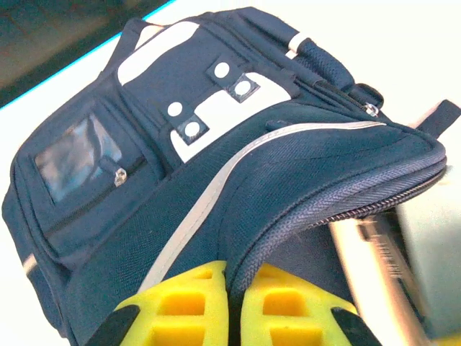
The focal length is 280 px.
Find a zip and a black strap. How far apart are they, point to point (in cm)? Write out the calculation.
Zip: pixel (61, 225), depth ≈ 24.4 cm
Black strap: pixel (447, 112), depth ≈ 32.3 cm
Offset in the image plane ≈ 41.8 cm
Depth offset = 32.3 - 24.4 = 7.9 cm
Distance = sqrt(offset in the image plane^2 + depth offset^2) = sqrt(41.8^2 + 7.9^2) = 42.5 cm
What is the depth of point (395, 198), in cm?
8.4
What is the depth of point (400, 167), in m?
0.083
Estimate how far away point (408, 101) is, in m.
0.339
